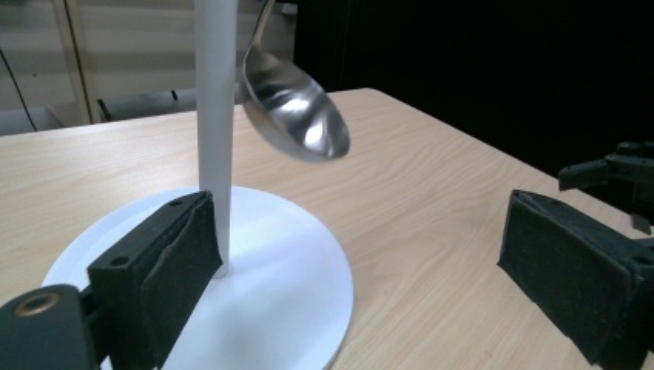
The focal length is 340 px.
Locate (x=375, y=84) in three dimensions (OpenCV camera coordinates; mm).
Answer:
(211, -442, 1459)

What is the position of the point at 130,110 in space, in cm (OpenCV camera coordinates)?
(-102.1, -39.0, 172.5)

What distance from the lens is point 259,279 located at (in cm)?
24.7

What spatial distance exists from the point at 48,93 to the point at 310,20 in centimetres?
99.3

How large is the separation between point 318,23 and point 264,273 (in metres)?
1.340

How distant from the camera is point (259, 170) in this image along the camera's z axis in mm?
383

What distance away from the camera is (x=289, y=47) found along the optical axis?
1849 mm

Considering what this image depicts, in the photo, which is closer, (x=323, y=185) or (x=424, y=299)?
(x=424, y=299)

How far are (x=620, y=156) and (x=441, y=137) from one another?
28.2cm

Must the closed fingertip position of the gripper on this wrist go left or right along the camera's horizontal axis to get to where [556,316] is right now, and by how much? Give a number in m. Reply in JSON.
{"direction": "right", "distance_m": 0.043}

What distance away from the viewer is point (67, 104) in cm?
122.9

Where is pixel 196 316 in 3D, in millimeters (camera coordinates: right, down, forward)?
(-84, 85, 214)

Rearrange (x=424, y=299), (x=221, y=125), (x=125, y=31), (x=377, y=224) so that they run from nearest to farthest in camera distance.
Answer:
(x=221, y=125)
(x=424, y=299)
(x=377, y=224)
(x=125, y=31)

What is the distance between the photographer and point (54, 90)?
1.182 m

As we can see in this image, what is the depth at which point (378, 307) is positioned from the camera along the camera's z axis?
261 mm

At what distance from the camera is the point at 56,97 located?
119.4 centimetres

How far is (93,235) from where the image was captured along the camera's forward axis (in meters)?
0.247

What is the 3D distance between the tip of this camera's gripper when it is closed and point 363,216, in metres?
0.241

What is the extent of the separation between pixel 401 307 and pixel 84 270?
0.230 meters

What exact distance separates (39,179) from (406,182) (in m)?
0.386

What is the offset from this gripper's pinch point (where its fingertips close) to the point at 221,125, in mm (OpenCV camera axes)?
(-66, -40, 66)

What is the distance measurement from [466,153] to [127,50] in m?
1.331

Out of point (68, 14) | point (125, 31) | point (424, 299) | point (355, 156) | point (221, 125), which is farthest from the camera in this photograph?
point (125, 31)

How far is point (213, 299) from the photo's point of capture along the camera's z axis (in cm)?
22.6

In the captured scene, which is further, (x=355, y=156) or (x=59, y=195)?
(x=355, y=156)

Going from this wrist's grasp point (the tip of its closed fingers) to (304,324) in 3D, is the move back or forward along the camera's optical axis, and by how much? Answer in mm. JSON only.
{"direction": "forward", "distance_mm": 112}

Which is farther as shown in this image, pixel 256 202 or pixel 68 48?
pixel 68 48
